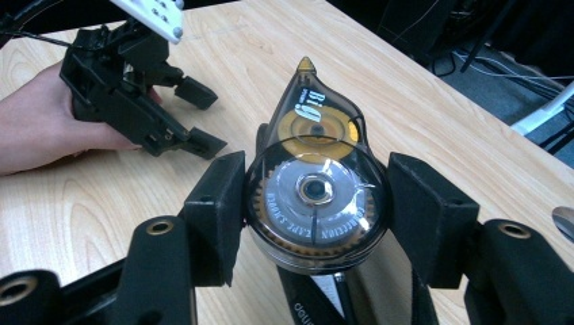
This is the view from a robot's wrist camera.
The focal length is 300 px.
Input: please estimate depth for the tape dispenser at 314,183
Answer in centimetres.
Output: 9.0
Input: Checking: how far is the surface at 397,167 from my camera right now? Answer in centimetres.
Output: 9.1
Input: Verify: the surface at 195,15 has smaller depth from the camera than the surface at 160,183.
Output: No.
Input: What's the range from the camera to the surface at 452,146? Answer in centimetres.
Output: 34.6
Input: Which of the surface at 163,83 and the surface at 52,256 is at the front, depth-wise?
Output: surface at 52,256
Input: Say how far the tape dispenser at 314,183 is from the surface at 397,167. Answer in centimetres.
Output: 2.6
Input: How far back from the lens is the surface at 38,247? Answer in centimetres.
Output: 21.9
